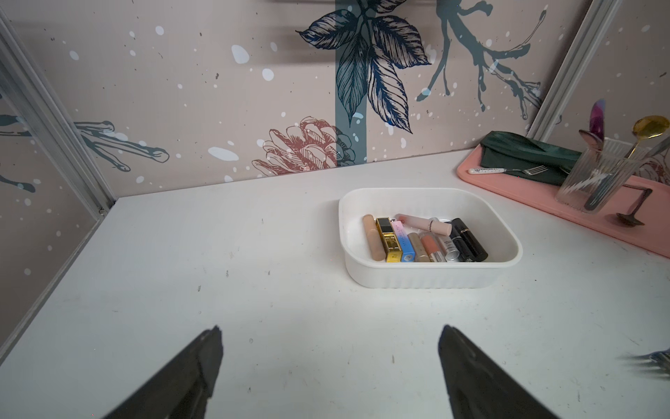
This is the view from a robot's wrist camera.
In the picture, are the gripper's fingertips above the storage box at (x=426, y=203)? no
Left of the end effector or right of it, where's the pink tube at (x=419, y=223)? right
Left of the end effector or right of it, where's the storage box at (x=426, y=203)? right
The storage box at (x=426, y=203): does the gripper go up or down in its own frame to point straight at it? down
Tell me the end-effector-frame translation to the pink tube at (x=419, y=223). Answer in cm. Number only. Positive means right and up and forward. 15.3, -12.0, 28.4
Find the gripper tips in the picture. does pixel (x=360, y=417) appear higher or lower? lower
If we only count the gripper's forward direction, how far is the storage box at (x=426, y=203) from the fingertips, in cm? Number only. 31.3
